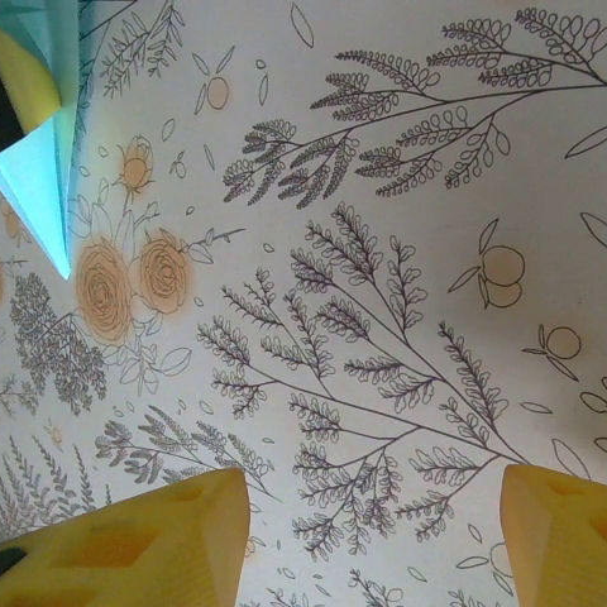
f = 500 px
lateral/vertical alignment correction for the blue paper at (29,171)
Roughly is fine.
For the TCP to aim directly at the blue paper at (29,171), the required in-plane correction is 5 inches left and 2 inches up.
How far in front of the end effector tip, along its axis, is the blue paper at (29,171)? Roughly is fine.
Counting only the direction the gripper points, the blue paper at (29,171) is ahead of the jaw tips by 5 inches.
